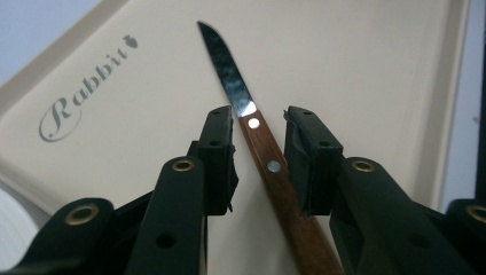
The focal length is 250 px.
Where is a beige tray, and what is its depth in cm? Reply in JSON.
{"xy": [354, 60], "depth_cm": 16.4}
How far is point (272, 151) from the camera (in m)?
0.13
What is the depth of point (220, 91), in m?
0.16
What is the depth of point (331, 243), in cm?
9.6
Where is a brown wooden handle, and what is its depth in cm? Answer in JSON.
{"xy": [314, 254], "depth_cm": 9.3}
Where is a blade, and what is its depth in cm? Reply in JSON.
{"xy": [227, 70], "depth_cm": 16.9}
